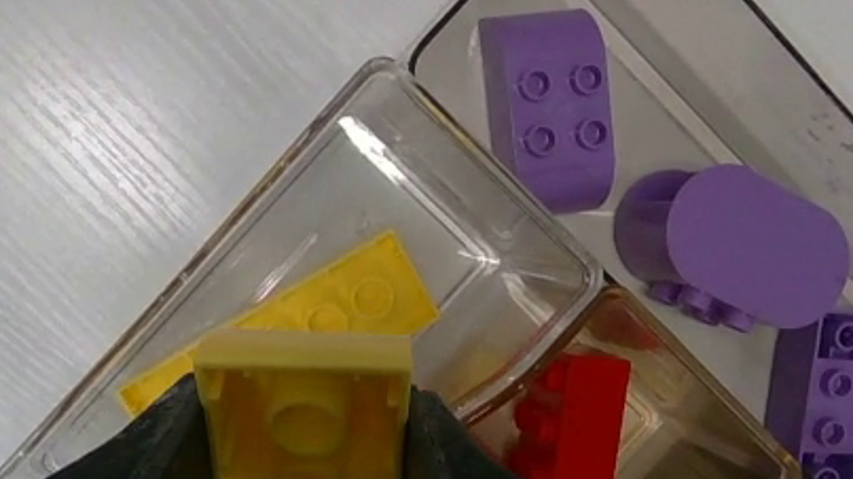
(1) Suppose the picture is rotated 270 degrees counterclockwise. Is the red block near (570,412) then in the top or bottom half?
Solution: bottom
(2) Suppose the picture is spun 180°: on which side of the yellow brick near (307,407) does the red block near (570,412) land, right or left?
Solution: left
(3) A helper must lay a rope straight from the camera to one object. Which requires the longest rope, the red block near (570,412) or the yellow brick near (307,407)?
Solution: the red block
